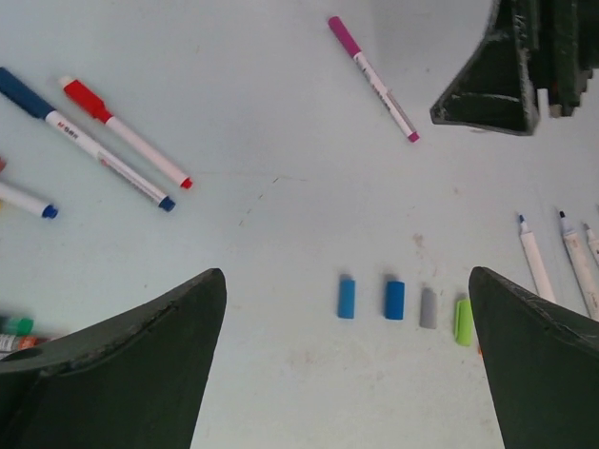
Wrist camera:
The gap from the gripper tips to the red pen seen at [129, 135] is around 23.0 centimeters.
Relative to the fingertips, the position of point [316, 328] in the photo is lower.
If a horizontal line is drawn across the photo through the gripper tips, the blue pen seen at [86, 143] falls above it.
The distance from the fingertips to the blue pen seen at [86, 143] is 23.5 centimeters.
